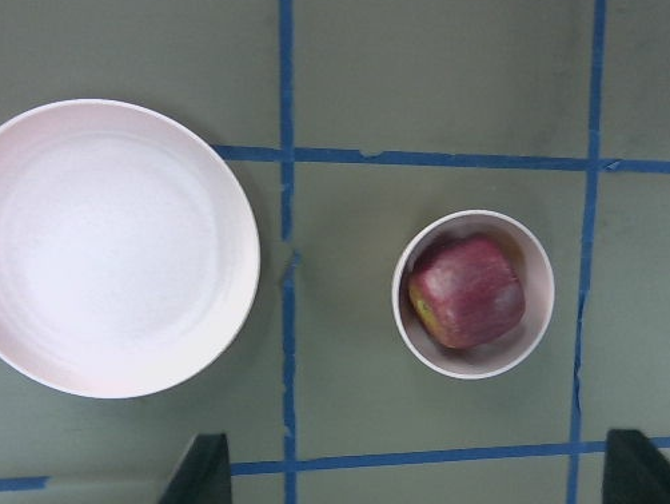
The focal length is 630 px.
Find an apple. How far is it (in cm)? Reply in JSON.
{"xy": [467, 297], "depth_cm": 42.9}
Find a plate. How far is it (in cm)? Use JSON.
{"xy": [102, 254], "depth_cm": 43.5}
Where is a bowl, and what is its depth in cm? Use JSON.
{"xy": [482, 361], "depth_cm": 46.0}
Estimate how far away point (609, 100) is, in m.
0.494
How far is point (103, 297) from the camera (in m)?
0.439
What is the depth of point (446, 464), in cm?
51.4
